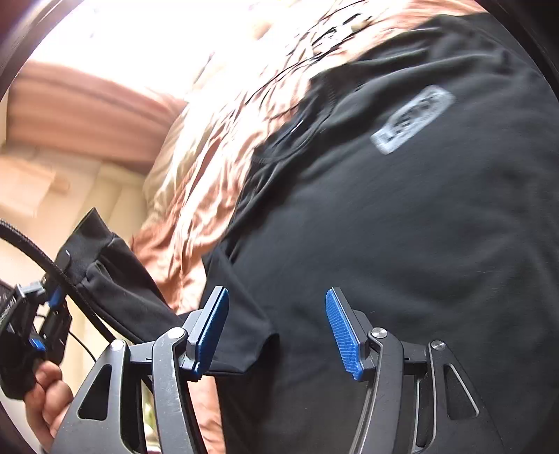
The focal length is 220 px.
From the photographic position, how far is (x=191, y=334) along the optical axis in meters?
0.070

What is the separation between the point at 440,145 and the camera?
120mm

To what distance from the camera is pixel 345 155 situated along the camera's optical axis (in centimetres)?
18.7

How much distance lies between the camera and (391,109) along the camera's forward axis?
156 millimetres

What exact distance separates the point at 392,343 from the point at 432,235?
3.68 inches

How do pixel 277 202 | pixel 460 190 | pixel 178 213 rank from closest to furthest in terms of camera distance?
pixel 460 190 → pixel 277 202 → pixel 178 213

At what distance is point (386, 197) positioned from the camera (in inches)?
5.85

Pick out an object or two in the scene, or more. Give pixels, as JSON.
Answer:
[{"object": "lifted black garment", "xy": [122, 290]}]

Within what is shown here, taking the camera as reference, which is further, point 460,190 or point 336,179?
point 336,179

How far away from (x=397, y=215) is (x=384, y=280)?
4.7 centimetres

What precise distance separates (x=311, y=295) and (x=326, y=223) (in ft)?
0.203

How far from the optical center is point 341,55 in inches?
8.99

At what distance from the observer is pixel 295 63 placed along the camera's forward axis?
1.057 feet

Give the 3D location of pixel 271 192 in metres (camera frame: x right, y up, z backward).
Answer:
(-0.008, 0.051, -0.243)

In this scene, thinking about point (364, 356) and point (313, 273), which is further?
point (313, 273)

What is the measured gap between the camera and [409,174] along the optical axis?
0.450 ft

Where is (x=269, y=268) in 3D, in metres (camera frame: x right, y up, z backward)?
(-0.008, -0.030, -0.220)
